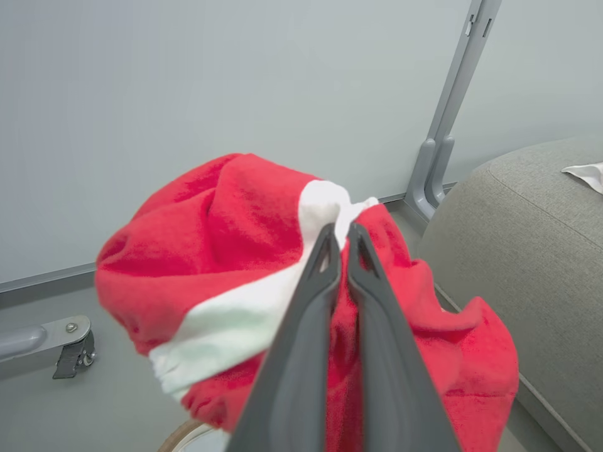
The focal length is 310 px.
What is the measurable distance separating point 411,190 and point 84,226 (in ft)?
2.224

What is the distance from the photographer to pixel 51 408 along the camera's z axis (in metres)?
0.462

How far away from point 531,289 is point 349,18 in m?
0.467

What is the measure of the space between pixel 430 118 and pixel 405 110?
8.4 centimetres

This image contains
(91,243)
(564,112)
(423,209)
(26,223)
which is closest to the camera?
(26,223)

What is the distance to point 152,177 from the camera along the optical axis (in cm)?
50.3

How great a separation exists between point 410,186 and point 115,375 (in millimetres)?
707

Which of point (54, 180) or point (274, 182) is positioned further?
point (54, 180)

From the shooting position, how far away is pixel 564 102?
81.6 cm

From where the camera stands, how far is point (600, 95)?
0.873m

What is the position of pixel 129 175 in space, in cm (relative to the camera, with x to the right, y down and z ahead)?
(-25.7, -7.7, 48.6)

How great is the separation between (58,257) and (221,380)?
56.2 centimetres

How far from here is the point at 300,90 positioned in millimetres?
500

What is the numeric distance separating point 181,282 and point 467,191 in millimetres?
459

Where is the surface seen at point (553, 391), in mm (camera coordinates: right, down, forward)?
(328, 218, 364)

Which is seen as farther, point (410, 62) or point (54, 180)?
point (410, 62)

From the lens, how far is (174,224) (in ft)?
0.368

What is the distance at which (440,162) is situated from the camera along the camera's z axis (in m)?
0.743

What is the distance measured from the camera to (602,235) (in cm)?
31.6

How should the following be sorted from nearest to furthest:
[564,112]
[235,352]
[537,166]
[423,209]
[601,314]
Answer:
[235,352] < [601,314] < [537,166] < [423,209] < [564,112]

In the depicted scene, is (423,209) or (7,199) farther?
(423,209)

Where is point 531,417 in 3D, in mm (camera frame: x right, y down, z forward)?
(372, 314, 457)

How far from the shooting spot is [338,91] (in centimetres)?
52.6
